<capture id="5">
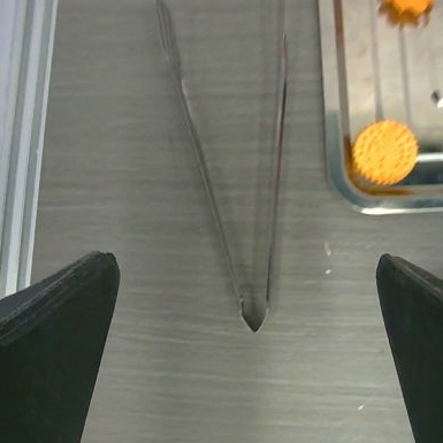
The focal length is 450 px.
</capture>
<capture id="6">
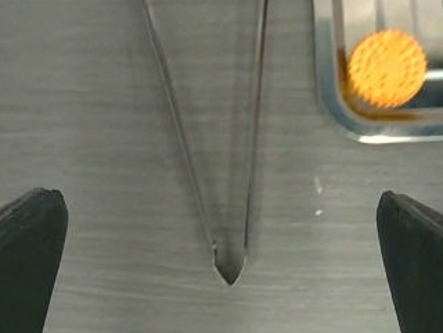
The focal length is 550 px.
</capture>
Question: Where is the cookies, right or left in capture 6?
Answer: Right.

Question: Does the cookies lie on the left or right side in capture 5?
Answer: Right.

